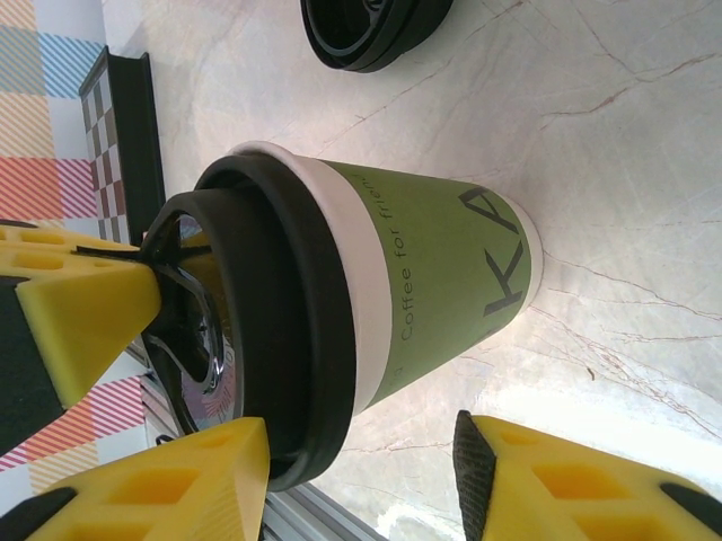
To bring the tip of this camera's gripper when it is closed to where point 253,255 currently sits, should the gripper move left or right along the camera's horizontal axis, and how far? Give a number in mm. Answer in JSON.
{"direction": "left", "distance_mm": 23}

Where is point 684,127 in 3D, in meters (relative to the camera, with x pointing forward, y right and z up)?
(0.135, 0.101, 0.044)

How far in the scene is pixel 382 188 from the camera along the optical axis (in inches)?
4.77

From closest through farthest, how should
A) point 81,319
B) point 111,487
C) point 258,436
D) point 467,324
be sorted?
point 111,487 < point 258,436 < point 81,319 < point 467,324

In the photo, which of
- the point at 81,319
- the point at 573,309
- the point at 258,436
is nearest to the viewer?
the point at 258,436

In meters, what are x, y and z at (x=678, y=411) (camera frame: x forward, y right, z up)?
(0.146, 0.107, -0.046)

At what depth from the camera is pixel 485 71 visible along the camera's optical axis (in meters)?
0.183

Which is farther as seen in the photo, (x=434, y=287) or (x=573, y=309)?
(x=573, y=309)

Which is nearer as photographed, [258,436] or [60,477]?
[258,436]

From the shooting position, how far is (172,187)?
0.489 m

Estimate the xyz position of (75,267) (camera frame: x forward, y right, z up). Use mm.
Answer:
(112, -71, 1)

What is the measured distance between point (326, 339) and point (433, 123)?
14.9cm

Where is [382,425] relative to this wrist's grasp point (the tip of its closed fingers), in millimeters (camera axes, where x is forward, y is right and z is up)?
(171, 15, -57)

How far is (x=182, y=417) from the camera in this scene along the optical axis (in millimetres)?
132

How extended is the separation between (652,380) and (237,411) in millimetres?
139

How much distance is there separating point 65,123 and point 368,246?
2.367 ft

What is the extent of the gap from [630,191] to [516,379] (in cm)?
8.9

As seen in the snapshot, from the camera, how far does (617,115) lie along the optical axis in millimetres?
148

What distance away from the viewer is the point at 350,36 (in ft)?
0.716

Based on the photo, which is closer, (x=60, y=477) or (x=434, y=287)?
(x=434, y=287)

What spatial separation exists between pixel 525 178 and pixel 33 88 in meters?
0.718

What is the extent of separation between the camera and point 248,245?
9.4 centimetres

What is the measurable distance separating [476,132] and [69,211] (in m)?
0.664

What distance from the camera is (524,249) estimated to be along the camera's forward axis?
6.31 inches

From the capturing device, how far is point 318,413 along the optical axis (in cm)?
9.3

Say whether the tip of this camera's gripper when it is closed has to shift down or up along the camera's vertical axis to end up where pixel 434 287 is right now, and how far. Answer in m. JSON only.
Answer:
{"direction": "up", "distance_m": 0.031}

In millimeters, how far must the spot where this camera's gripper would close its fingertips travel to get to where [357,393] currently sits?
12
